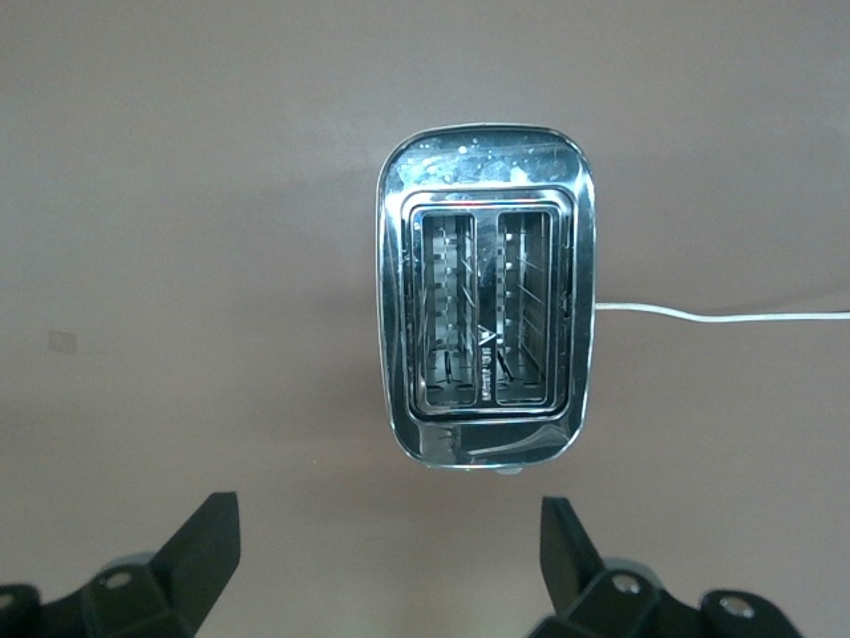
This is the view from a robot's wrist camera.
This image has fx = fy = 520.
### Locate the toaster and estimate the distance from the camera (cm).
(486, 320), 37 cm

